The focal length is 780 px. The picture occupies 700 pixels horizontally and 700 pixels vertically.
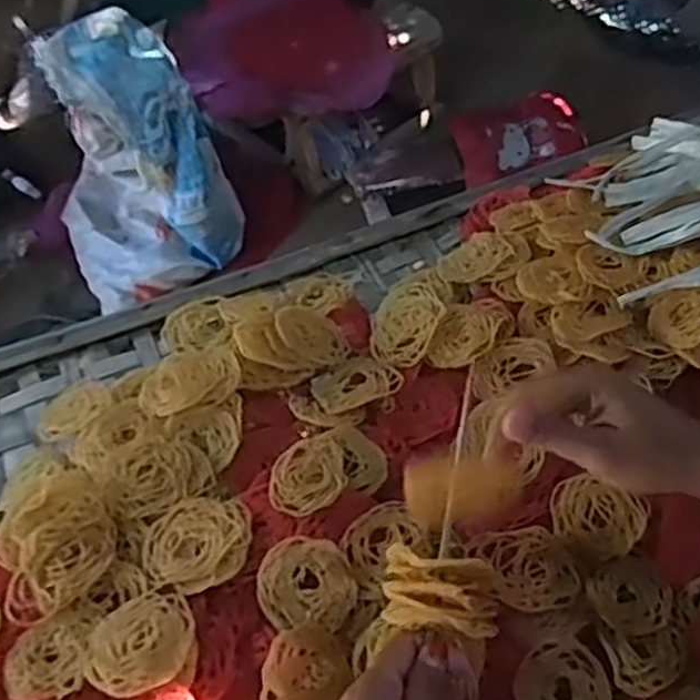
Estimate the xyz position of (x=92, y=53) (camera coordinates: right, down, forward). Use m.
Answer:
(-0.464, -0.559, 1.599)

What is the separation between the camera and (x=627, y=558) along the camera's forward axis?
0.523 meters

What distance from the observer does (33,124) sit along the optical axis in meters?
2.676

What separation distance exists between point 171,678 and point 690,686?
33.3 cm

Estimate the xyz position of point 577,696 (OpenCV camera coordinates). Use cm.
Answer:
(14.7, 22.3, 48.6)

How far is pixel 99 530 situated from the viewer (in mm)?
598

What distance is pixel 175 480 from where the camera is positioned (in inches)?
24.19

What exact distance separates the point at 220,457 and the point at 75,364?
19.9cm

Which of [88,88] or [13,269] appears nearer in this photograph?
[88,88]

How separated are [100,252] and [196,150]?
37.2 cm

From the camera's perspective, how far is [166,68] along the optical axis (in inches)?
65.50

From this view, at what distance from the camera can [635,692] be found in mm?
480

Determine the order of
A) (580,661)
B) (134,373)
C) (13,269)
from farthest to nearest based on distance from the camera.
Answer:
(13,269) > (134,373) > (580,661)

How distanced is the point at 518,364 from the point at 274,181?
153.3 cm

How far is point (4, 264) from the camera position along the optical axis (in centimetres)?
226.8

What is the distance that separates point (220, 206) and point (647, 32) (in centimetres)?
163.8

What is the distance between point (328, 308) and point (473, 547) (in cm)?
29.0

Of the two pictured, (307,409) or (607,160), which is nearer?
(307,409)

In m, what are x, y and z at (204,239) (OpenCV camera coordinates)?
(-0.319, -0.260, 1.931)

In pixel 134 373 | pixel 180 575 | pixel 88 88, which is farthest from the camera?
pixel 88 88

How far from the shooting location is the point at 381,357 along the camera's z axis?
0.680 metres

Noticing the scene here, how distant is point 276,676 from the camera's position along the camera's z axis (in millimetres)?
506

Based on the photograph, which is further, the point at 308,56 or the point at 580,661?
the point at 308,56
